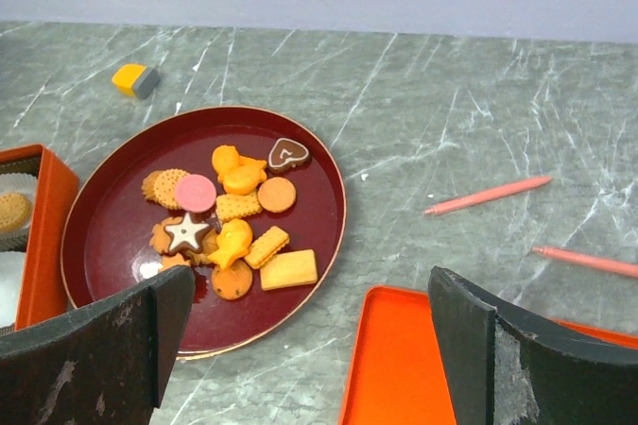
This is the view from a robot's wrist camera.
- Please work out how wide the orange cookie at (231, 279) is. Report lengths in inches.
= 1.6
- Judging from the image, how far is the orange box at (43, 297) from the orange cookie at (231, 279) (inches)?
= 7.0
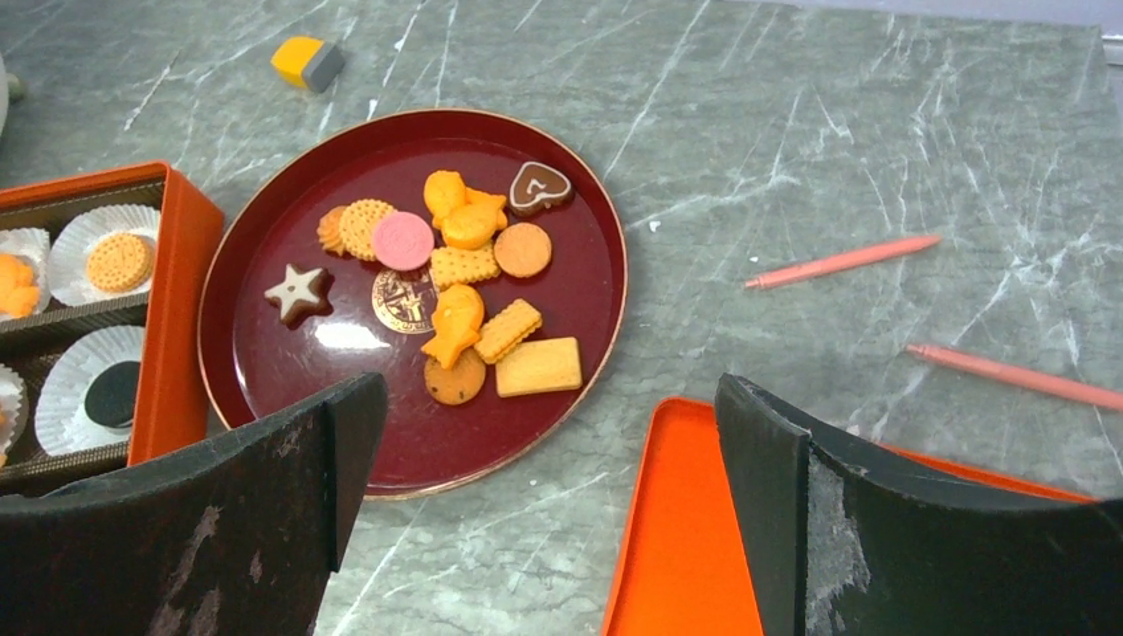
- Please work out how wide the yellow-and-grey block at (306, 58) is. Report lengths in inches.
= 2.3
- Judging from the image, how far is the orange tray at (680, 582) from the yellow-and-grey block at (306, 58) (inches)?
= 20.2
